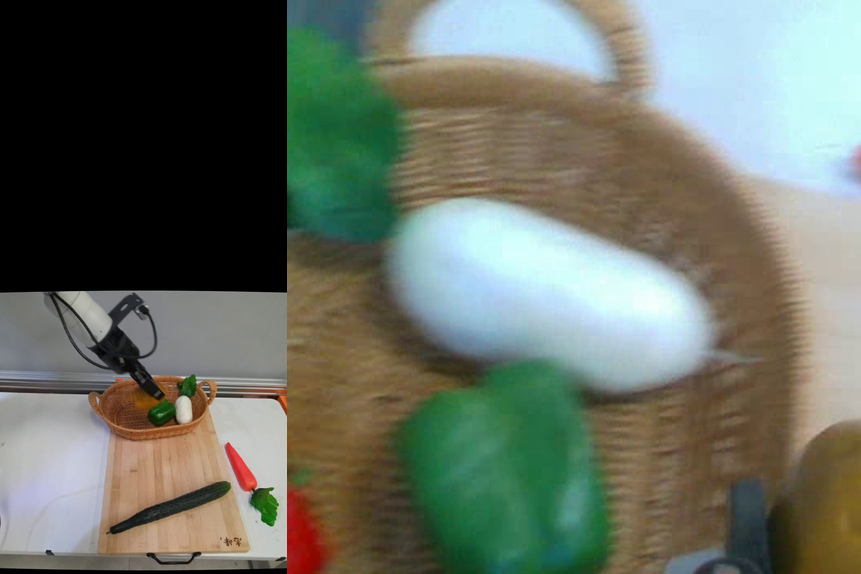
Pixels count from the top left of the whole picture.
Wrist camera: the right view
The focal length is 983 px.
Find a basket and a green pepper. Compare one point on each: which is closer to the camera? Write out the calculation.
Basket: pixel (728, 313), depth: about 39.5 cm
Green pepper: pixel (507, 485), depth: about 33.3 cm
Compare the depths: 33.3 < 39.5
Closer: green pepper
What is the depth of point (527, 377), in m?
0.357
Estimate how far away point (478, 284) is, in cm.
36.9
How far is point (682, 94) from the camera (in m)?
0.481
